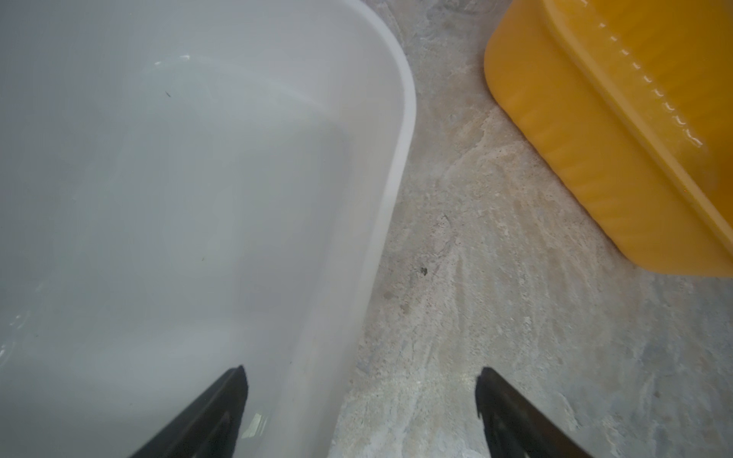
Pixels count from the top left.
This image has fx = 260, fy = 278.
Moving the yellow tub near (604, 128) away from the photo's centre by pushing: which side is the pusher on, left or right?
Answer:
left
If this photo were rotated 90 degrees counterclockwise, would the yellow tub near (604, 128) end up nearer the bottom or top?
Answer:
top
